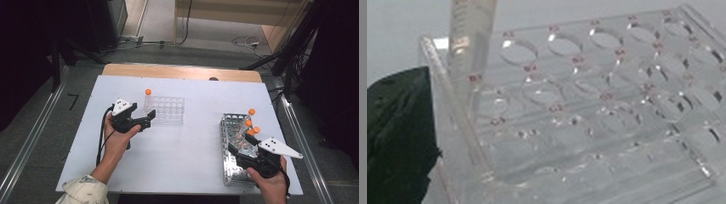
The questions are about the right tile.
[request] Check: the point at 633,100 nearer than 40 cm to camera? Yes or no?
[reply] yes
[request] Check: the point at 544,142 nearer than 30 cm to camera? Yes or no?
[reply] yes
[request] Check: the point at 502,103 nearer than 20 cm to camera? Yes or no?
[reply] yes
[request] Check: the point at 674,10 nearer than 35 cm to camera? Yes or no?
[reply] yes
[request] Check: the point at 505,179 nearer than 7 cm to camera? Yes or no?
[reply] no
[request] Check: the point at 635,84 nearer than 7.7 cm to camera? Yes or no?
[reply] no
